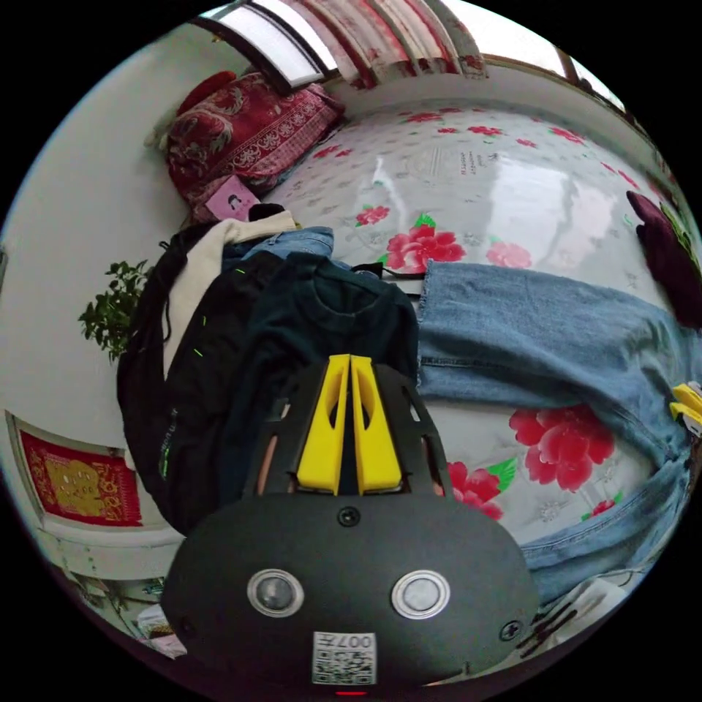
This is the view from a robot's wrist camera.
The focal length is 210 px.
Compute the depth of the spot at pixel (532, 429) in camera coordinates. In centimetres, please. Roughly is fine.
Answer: About 20 cm
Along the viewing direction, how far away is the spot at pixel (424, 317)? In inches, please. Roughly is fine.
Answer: About 12 in
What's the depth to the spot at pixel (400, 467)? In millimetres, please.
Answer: About 65 mm
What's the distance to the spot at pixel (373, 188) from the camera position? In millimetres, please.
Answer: About 459 mm
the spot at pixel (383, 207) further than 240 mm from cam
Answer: Yes
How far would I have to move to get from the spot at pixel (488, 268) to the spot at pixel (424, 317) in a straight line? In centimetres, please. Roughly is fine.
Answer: About 14 cm
